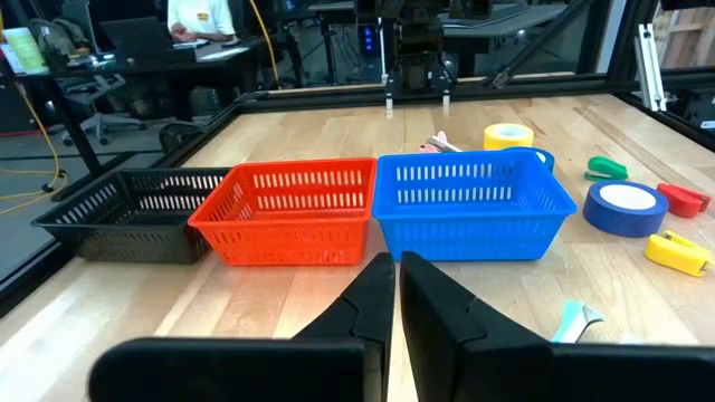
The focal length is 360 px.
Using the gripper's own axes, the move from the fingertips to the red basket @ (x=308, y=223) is 2.0 inches left, 2.2 inches down and 6.6 inches forward.
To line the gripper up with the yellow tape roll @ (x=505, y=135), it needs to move 6.5 inches right.
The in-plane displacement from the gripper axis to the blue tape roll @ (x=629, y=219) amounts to 8.9 inches right and 2.5 inches down.
